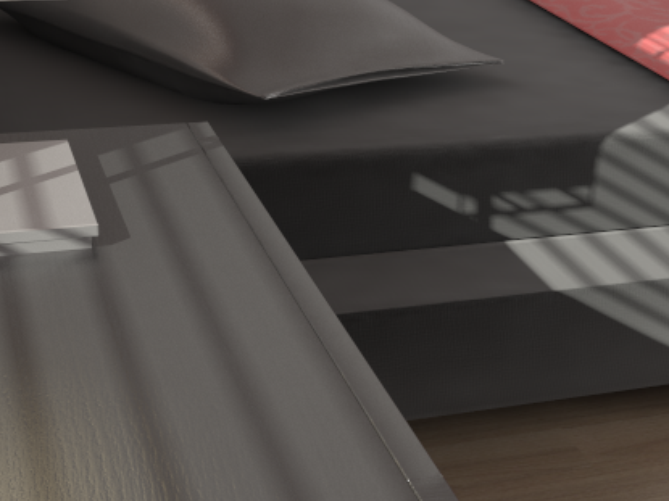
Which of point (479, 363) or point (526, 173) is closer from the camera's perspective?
point (479, 363)

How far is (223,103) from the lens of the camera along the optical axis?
179 centimetres

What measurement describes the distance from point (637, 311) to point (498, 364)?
0.18 m

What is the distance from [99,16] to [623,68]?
2.37ft

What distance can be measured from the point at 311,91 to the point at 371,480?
3.20 feet

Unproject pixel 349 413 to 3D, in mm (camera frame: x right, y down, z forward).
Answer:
(9, 94, 829)

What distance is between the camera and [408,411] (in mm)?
1578

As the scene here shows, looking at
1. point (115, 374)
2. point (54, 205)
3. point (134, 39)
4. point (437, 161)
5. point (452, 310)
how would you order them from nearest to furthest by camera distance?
point (115, 374), point (54, 205), point (452, 310), point (437, 161), point (134, 39)

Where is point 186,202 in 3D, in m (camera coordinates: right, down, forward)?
(-0.12, -0.04, 1.14)

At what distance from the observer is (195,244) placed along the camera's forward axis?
1.06 meters

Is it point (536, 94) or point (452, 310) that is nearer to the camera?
point (452, 310)

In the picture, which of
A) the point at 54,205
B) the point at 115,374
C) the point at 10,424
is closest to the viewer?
the point at 10,424

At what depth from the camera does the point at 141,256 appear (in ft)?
3.41

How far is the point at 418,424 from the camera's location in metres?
1.68

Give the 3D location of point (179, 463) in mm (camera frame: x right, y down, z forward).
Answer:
(-81, 113, 778)

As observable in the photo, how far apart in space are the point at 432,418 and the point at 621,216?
345 millimetres

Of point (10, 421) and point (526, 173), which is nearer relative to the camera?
point (10, 421)

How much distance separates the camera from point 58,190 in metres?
1.11

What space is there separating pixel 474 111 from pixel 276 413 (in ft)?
3.34

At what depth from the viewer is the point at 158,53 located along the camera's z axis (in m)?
1.76

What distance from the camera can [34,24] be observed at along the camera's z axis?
201 cm

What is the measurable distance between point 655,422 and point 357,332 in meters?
0.41

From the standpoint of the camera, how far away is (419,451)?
788mm
